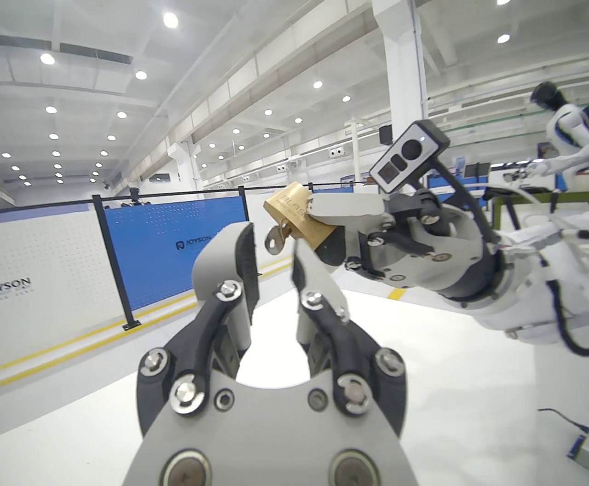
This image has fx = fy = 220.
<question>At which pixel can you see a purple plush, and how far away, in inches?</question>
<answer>I don't see a purple plush.</answer>
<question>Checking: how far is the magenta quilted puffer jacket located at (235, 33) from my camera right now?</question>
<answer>I can't see the magenta quilted puffer jacket here.</answer>
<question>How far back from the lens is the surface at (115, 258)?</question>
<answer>Roughly 70.0 inches.</answer>
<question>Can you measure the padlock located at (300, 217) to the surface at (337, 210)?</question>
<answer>Close to 0.9 inches.</answer>
